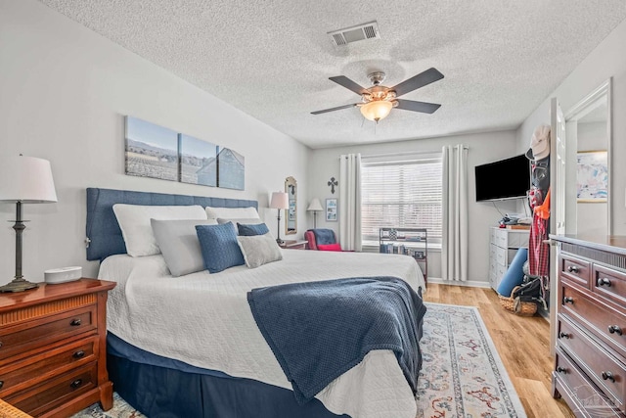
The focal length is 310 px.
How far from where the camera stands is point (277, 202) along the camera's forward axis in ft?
14.3

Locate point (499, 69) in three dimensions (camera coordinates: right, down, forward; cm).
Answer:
(171, -127, 287)

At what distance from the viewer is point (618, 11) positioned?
80.4 inches

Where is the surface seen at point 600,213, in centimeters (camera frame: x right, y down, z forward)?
(314, 5, 342)

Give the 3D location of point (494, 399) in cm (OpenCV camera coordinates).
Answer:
(115, 120, 198)

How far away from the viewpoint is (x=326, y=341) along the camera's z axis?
56.4 inches

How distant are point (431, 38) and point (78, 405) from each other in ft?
10.7

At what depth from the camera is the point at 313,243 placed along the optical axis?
5.18 meters

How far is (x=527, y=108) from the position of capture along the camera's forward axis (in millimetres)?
3885

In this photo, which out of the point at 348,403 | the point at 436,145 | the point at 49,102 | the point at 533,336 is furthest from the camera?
the point at 436,145

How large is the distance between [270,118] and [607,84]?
3.41 m

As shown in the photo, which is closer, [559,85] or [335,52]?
[335,52]

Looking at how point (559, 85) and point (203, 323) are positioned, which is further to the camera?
point (559, 85)

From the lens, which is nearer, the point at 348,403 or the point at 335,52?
the point at 348,403

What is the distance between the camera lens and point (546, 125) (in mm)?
3137

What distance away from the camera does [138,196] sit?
2549mm

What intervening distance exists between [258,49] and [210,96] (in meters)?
1.15

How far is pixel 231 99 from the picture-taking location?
358 cm

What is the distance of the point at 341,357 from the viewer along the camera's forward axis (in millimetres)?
1379

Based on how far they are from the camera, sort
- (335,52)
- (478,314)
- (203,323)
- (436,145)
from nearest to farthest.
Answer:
(203,323) → (335,52) → (478,314) → (436,145)

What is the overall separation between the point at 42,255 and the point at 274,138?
333cm

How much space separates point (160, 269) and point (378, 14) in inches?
89.2

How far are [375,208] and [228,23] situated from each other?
431cm
